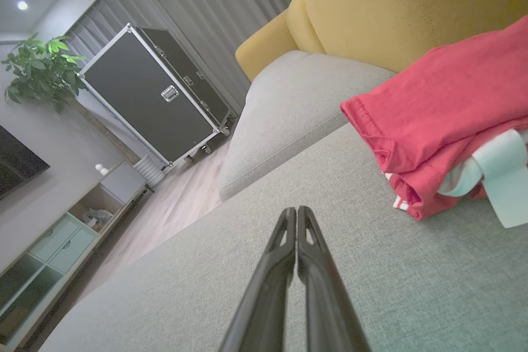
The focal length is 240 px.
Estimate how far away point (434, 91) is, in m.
0.177
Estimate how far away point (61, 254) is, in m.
1.741
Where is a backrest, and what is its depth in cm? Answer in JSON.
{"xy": [377, 32], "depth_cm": 59.5}
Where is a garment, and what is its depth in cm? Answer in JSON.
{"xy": [501, 82], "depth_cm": 15.2}
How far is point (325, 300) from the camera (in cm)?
6.2
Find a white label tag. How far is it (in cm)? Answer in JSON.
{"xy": [501, 157], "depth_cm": 13.6}
